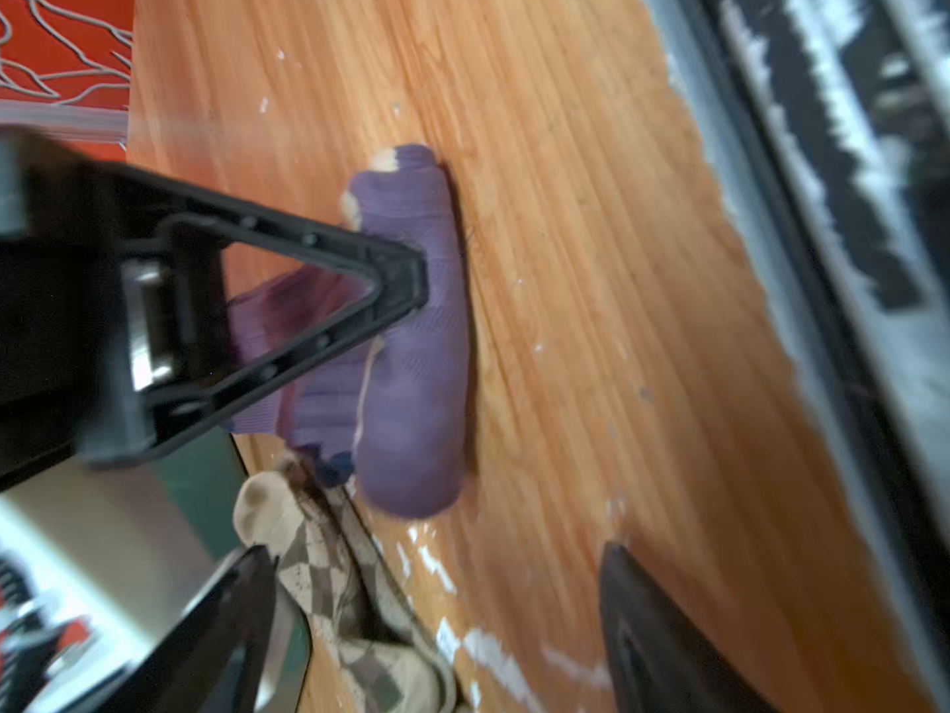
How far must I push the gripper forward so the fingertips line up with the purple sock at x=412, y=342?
4.9 centimeters
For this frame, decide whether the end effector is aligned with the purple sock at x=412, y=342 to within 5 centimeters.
yes
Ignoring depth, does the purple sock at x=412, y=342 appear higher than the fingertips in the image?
yes
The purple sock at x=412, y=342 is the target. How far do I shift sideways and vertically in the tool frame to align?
left: 0.3 centimeters, up: 2.4 centimeters
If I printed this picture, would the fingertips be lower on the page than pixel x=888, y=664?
no
